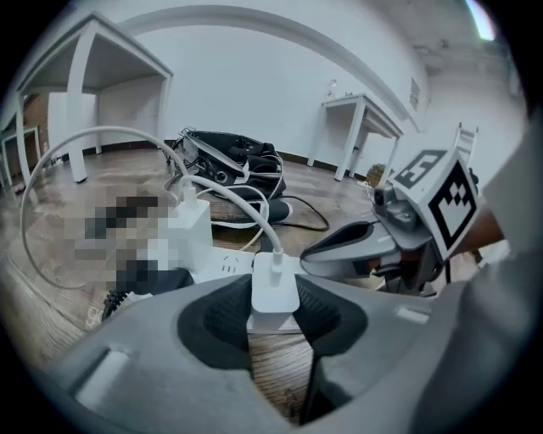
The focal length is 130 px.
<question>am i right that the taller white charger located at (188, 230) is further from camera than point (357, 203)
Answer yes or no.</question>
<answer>No.</answer>
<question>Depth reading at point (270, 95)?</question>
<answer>About 38.7 in.</answer>
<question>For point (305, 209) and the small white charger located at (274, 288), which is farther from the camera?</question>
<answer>Point (305, 209).</answer>
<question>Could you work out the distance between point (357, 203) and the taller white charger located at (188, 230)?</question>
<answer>About 28.4 in.</answer>
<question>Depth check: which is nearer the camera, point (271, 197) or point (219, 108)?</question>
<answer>Point (271, 197).</answer>
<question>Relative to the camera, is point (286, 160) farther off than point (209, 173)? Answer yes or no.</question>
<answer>Yes.</answer>
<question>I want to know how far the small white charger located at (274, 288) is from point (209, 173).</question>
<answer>About 13.5 in.</answer>
